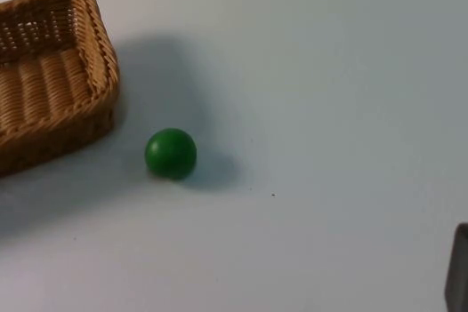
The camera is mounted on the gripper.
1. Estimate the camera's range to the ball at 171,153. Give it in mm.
456 mm
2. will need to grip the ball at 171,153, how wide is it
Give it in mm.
44 mm
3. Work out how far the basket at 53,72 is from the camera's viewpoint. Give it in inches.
22.5 in
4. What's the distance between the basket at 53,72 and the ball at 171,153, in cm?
20.2 cm
